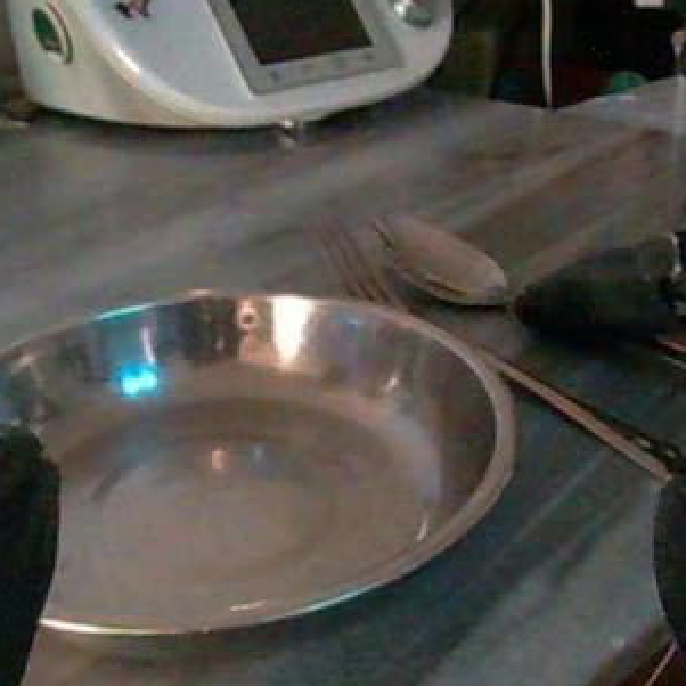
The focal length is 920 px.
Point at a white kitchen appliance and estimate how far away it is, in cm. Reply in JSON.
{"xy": [160, 12], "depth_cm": 53.8}
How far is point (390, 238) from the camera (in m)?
0.40
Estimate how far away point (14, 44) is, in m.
0.62
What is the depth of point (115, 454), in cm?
27.0
